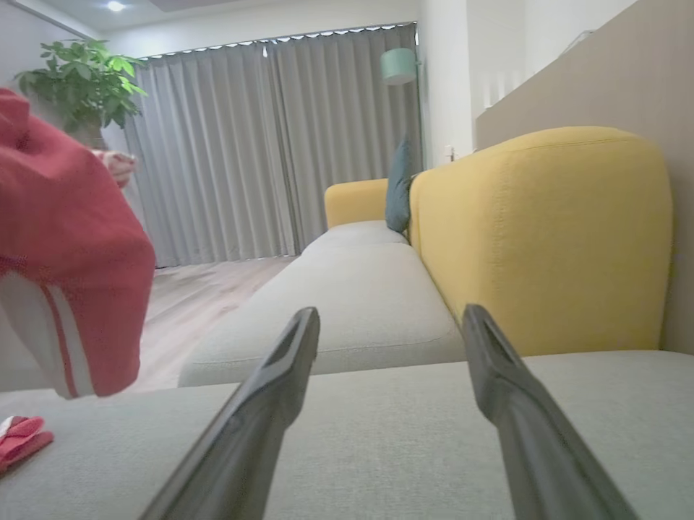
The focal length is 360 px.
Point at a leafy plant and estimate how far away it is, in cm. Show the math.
Pixel: (82, 81)
Edges: (77, 39), (85, 126)
Size in pixels = sqrt((85 - 77)^2 + (126 - 39)^2) = 87 px
Real size ≈ 63.9 cm
Depth = focal length * real size / size in pixels = 360 * 63.9 / 87 = 264.4 cm
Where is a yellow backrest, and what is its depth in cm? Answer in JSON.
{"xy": [541, 226], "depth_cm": 54.0}
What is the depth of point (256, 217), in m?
3.75
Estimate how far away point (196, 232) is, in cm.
378.5
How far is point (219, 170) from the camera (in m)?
3.63
